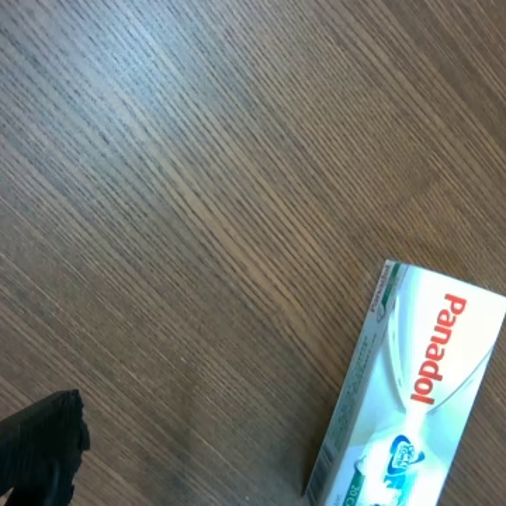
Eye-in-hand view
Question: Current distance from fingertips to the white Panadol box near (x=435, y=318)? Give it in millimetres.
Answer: 109 millimetres

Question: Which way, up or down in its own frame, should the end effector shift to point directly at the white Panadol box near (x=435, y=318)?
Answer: down

